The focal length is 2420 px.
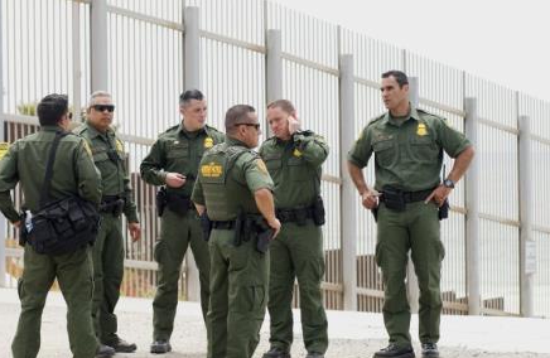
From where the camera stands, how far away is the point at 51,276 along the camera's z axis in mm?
14409

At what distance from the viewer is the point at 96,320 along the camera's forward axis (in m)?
16.4

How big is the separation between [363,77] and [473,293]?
16.9 feet

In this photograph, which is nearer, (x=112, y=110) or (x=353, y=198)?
(x=112, y=110)

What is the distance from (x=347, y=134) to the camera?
3253 centimetres

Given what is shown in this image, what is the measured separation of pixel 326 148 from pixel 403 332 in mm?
1428

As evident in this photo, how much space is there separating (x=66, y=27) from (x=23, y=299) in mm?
12217

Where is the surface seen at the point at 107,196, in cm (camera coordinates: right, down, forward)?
(-113, 12, 1638)

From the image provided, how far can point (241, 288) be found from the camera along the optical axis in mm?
13768

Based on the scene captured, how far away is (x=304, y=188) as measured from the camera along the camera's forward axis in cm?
1586

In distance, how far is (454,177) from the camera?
636 inches

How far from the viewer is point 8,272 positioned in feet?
85.7

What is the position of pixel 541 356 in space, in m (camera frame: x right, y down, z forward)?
(1.84, 1.22, 16.67)

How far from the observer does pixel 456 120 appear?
36945mm

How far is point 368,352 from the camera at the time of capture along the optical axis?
17.3 metres

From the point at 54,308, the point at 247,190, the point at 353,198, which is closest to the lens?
the point at 247,190

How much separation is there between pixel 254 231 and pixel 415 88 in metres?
21.3

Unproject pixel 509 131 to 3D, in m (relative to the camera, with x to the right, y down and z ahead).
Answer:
(3.82, -0.77, 39.54)

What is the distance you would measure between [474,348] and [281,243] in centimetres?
238

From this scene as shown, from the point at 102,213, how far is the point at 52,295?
929 cm

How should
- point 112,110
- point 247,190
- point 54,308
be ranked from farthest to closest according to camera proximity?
point 54,308 → point 112,110 → point 247,190

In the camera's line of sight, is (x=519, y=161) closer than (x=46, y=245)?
No

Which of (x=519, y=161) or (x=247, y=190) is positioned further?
(x=519, y=161)
